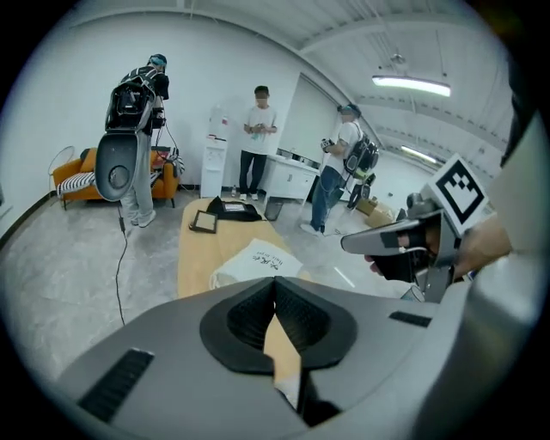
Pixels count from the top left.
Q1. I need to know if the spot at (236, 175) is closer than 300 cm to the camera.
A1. yes

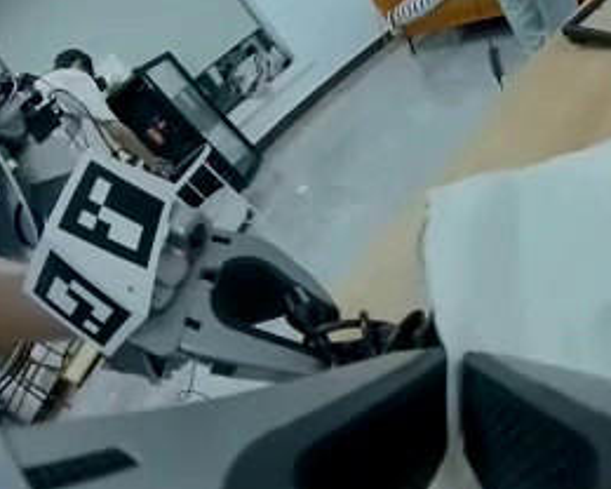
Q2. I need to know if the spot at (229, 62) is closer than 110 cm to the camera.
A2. no

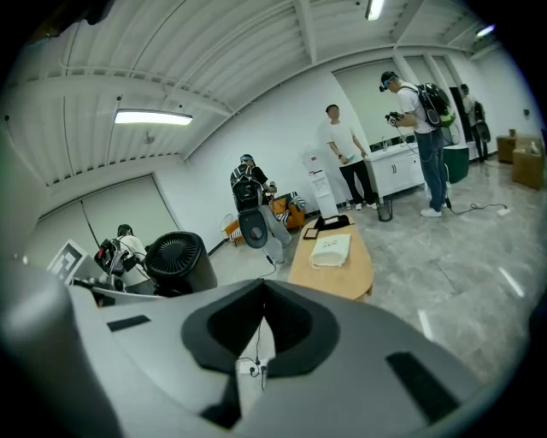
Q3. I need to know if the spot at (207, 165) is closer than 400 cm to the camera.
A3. yes

